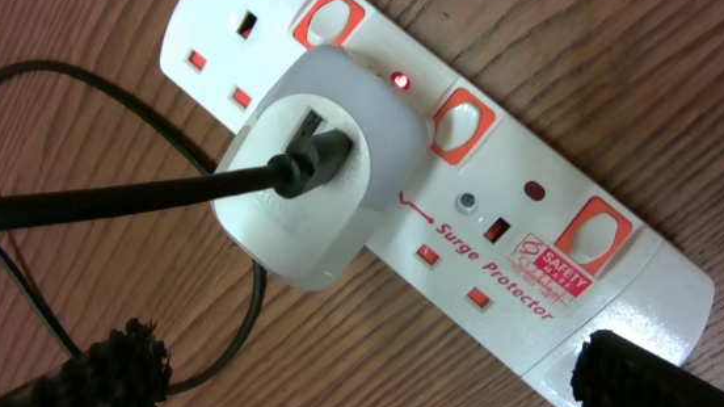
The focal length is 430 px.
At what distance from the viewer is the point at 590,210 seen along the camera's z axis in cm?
12.8

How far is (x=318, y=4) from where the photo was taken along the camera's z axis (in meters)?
0.139

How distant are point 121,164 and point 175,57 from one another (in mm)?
81

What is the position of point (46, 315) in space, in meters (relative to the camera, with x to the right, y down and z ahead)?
(-0.183, 0.065, 0.255)

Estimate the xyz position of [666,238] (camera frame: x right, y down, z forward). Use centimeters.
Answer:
(10.6, 1.2, 14.3)

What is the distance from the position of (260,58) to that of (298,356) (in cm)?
13.7

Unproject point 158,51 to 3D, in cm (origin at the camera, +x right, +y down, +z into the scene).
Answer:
(-9.1, -6.8, 19.1)

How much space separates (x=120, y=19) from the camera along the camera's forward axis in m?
0.194

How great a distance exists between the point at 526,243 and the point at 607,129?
5.0 cm

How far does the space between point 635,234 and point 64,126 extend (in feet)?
0.838

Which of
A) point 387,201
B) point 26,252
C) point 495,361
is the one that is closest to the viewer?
point 387,201

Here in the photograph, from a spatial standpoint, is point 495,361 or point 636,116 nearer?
point 636,116

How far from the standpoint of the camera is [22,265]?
0.834 feet

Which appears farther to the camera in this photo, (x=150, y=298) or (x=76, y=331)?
(x=76, y=331)

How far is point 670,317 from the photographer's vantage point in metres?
0.124

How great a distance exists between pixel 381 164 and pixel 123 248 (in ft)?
0.576

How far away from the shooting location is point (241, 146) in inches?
4.66

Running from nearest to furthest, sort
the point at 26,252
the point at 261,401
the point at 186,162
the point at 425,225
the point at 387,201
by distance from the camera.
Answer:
the point at 387,201, the point at 425,225, the point at 186,162, the point at 261,401, the point at 26,252

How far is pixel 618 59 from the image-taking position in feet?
0.442

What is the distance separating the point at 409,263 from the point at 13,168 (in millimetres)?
227

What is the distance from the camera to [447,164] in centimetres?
13.5

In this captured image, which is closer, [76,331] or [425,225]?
[425,225]

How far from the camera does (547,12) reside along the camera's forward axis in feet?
0.454
